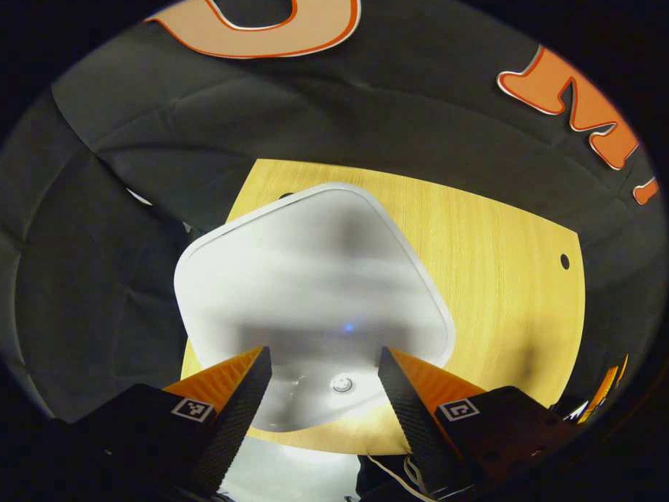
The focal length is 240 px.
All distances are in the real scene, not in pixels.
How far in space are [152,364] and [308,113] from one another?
92.6 centimetres

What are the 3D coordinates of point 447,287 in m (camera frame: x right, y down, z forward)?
(0.262, 0.094, 0.485)

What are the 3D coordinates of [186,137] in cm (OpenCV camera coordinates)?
(-33.8, -30.4, 40.0)

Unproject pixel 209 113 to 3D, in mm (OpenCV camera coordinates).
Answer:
(-244, -318, 339)

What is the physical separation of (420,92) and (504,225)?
0.49 meters

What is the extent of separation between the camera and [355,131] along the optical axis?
411mm

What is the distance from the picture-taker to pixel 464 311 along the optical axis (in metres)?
0.46

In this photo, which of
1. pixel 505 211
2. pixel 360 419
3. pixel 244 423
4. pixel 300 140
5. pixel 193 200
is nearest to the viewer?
pixel 244 423

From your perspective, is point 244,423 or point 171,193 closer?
point 244,423

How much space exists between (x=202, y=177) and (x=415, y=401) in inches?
28.58

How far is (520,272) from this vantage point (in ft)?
1.61

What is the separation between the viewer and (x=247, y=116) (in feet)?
1.24

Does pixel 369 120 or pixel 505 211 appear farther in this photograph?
pixel 505 211

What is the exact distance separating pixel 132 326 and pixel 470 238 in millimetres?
1001

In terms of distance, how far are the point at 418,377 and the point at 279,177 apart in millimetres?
615

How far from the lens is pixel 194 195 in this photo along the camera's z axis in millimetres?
628

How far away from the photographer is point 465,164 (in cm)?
42.4

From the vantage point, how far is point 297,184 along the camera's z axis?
58.7cm

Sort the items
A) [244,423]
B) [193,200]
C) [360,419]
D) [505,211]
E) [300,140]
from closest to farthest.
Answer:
[244,423] → [360,419] → [300,140] → [505,211] → [193,200]

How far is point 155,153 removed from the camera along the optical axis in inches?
16.21

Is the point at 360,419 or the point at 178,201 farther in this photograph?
the point at 178,201

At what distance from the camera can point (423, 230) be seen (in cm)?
53.5

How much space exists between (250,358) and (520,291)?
65.8 centimetres
